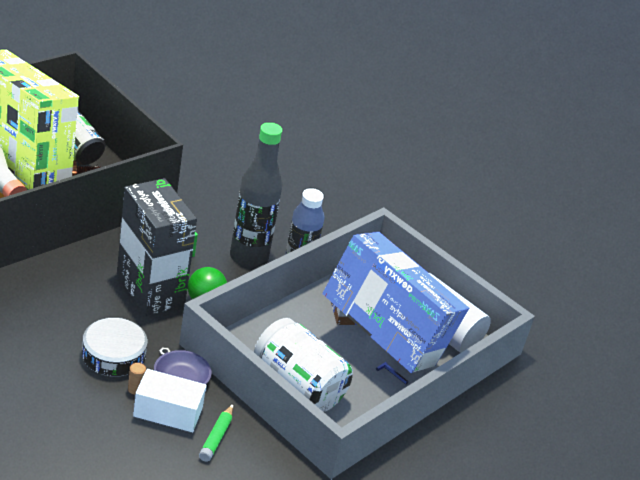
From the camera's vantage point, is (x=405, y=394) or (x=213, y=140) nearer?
(x=405, y=394)

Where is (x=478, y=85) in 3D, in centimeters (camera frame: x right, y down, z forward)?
(30.7, -30.0, 244.8)

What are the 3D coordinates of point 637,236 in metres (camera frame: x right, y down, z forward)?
(0.537, -0.006, 2.135)

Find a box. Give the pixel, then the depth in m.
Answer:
[169,400], 1.593 m

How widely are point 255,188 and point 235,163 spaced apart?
11.85 inches

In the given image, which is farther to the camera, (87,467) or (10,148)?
(10,148)

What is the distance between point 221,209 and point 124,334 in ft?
1.220

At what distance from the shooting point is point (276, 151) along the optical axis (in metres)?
1.792

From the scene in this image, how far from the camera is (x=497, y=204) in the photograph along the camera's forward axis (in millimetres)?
2139

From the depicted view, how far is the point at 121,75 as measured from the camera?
2.257 metres

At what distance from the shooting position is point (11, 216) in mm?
1756

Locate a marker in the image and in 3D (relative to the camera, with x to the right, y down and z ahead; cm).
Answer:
(216, 435), at (-13.1, 24.8, 159.8)

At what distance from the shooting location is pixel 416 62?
2.478 meters

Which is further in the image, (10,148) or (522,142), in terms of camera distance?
(522,142)

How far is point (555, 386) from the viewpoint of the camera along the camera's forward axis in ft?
5.914

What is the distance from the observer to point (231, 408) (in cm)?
164.6

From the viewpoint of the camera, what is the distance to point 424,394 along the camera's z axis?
166.2 centimetres

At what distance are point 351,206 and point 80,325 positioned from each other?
53.1 centimetres

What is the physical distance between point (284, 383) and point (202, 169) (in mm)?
573
